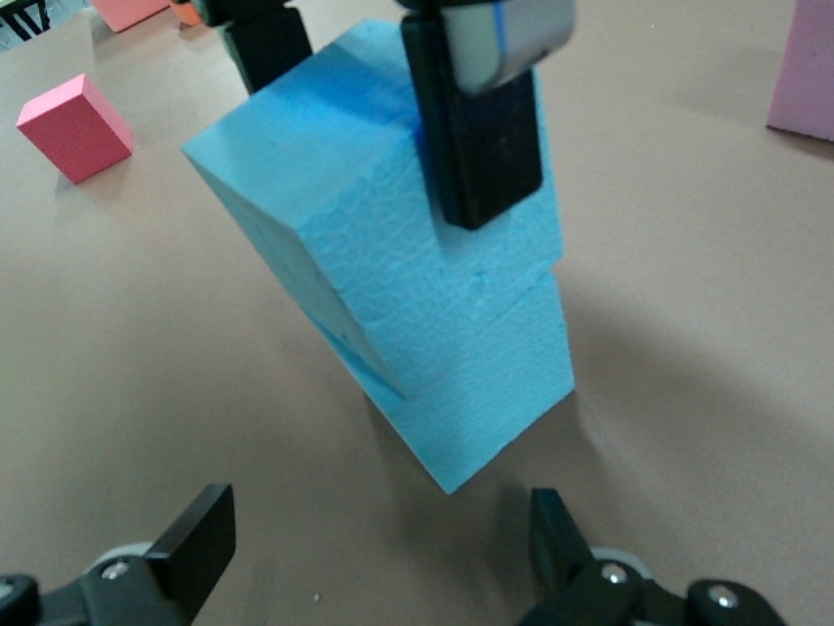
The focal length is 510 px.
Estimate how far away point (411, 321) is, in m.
0.111
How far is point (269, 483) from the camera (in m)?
0.194
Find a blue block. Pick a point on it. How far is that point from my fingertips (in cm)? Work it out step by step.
Where the fingertips would meet: at (387, 498), depth ≈ 16.4 cm
Blue block: at (314, 168), depth ≈ 9.4 cm
Ahead = object depth - fingertip depth = 9.4 - 16.4 = -7.0 cm
Right of the fingertips ≈ -0.9 cm
Down from the fingertips ≈ -8.7 cm
Distance = sqrt(ahead^2 + right^2 + down^2) = sqrt((-7.0)^2 + (-0.9)^2 + (-8.7)^2) = 11.2 cm
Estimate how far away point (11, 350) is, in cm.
31.4
